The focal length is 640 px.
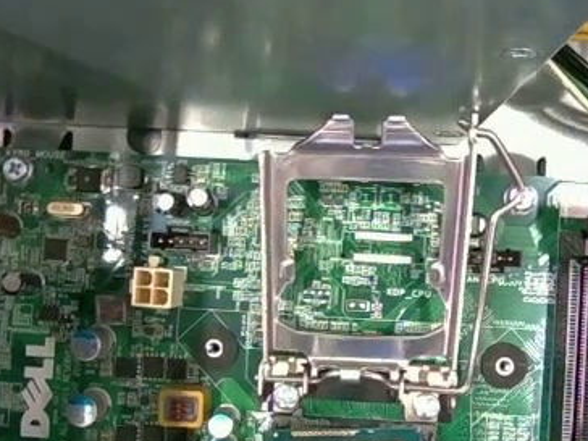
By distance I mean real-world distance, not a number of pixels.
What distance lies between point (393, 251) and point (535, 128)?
53 mm

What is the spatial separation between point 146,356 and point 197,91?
2.87 inches

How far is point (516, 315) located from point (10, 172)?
0.140 m

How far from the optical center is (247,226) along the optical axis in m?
0.170

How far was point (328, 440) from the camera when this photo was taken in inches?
6.27

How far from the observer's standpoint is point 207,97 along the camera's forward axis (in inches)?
5.62

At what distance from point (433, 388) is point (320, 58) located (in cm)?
9.0

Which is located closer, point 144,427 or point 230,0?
point 230,0

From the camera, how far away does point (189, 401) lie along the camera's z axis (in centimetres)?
16.0

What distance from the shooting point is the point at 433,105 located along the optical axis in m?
0.136

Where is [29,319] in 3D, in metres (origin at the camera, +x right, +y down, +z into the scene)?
(-0.071, 0.026, 0.172)

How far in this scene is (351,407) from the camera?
16.4 cm

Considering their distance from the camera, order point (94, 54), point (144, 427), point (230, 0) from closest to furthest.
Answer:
point (230, 0)
point (94, 54)
point (144, 427)

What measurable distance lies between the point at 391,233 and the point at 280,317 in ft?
0.120

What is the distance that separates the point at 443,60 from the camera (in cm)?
10.8

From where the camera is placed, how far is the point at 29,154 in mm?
175

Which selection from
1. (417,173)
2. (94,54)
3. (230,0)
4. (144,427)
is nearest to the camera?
(230,0)

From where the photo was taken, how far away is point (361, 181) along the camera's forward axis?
162 mm

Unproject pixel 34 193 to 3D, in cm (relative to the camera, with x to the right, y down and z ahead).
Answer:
(-7.0, -0.7, 17.4)

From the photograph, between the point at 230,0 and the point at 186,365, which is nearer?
the point at 230,0

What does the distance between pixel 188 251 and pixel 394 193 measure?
0.056 m

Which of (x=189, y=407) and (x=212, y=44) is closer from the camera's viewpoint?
(x=212, y=44)

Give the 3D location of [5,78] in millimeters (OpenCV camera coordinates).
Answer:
(-61, -30, 138)
